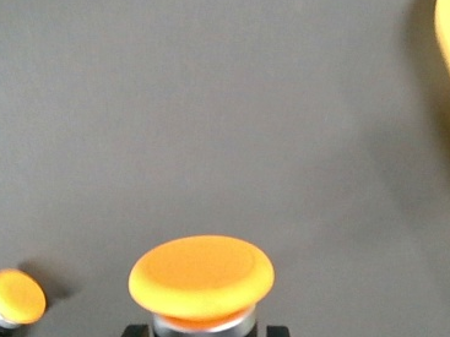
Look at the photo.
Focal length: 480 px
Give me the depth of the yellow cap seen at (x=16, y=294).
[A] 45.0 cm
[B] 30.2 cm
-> [B] 30.2 cm
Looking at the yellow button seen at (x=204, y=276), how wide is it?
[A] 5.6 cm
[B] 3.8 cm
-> [B] 3.8 cm
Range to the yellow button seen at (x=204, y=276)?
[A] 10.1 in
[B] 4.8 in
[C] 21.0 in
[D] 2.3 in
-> [B] 4.8 in
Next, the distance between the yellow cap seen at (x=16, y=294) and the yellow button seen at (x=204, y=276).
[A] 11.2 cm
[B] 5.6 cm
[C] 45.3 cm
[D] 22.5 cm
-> [D] 22.5 cm
